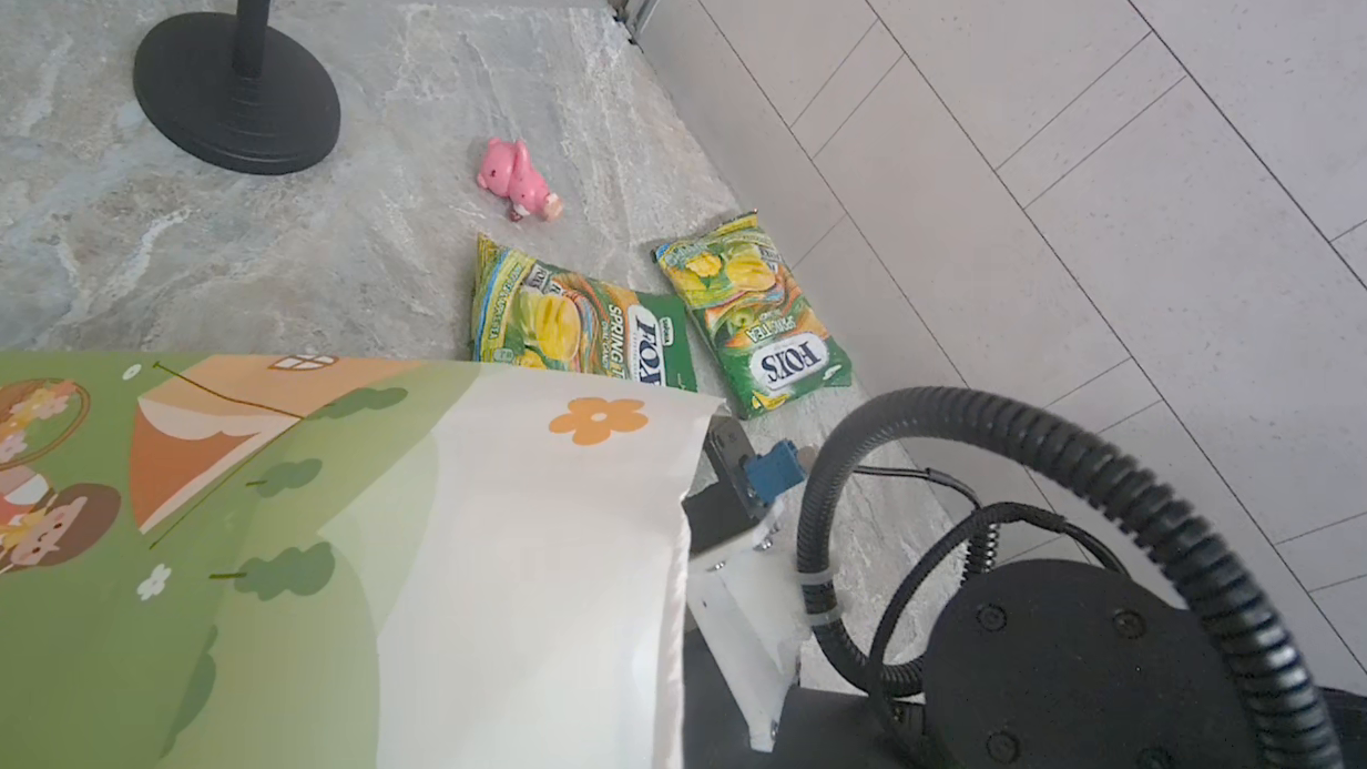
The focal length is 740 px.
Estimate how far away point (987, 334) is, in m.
0.635
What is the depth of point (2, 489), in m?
0.237
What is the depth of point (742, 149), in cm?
75.0
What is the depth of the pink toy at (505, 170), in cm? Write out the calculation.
True size ≈ 5.7 cm
Edge pixels: (489, 144), (532, 213)
Apparent size = √((532 - 489)² + (213 - 144)²) = 81 px
Depth = focal length × true size / apparent size = 740 × 5.7 / 81 = 52.1 cm
